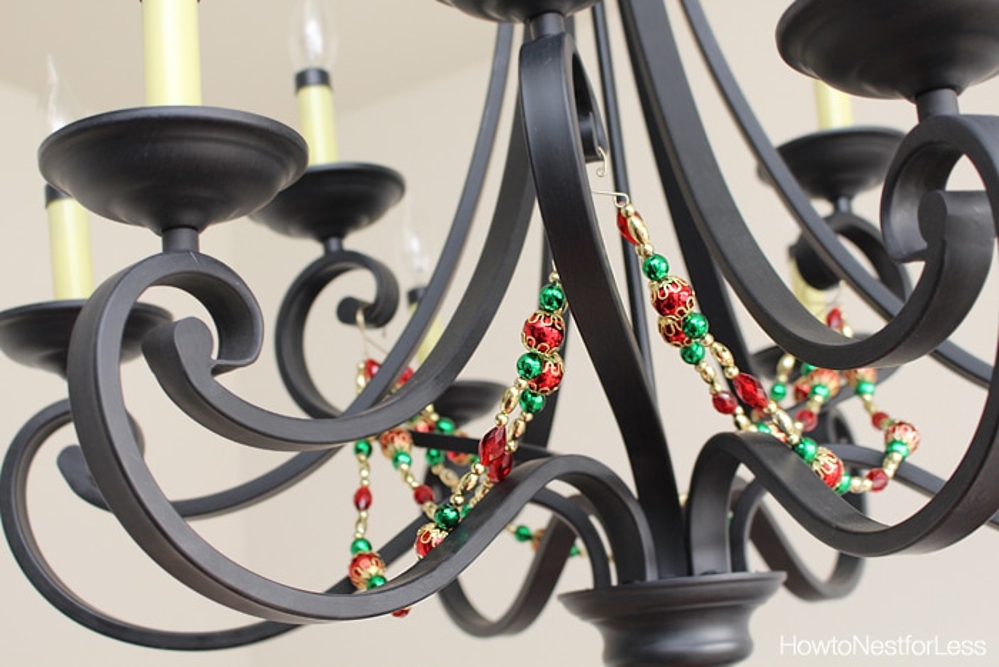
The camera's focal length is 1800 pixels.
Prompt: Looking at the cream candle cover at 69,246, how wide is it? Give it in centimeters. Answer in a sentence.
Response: The cream candle cover at 69,246 has a width of 2.3 cm.

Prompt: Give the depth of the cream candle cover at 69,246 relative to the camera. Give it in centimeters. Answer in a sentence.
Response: The camera depth at the cream candle cover at 69,246 is 104.4 cm.

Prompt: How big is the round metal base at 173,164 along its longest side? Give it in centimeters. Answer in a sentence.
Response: The object referred to as the round metal base at 173,164 is roughly 11.8 cm long.

